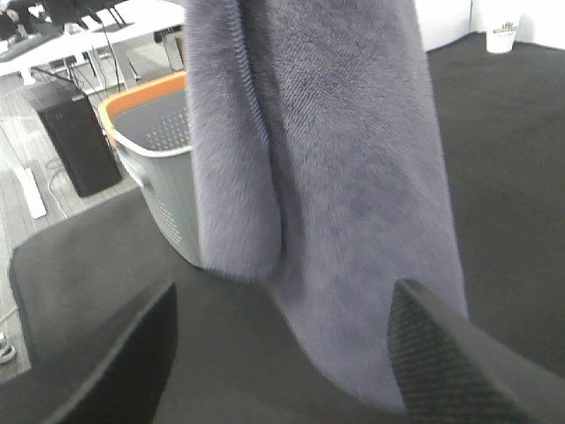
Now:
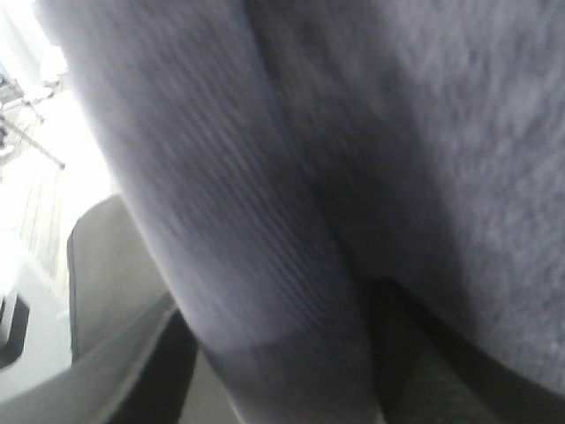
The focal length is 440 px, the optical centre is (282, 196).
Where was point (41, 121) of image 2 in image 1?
out of view
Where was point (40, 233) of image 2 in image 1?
out of view
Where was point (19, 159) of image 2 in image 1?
out of view
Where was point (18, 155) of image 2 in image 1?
out of view
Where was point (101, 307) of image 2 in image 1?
[64, 334]
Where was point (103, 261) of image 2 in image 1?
[57, 289]
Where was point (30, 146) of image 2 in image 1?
out of view
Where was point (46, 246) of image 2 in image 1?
out of view
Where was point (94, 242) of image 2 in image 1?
[41, 272]
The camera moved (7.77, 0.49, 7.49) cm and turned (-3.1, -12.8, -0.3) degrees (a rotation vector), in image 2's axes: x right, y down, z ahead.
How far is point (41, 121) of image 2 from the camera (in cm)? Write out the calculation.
In image 1: out of view, so can't triangulate
Depth ≈ 375.4 cm
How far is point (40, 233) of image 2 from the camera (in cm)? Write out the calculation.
In image 1: out of view, so can't triangulate
Depth ≈ 216.2 cm
